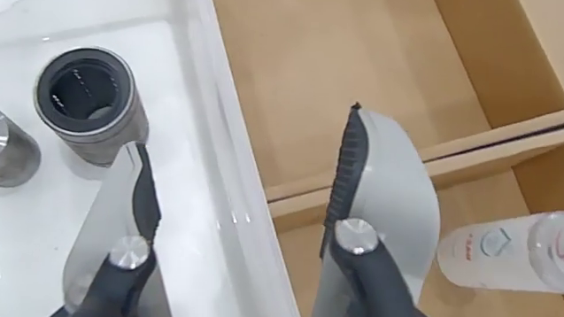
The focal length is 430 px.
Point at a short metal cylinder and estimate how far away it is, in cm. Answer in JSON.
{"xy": [88, 101], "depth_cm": 25.9}
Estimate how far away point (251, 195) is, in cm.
18.8
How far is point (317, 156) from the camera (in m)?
0.299
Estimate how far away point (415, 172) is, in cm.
10.0
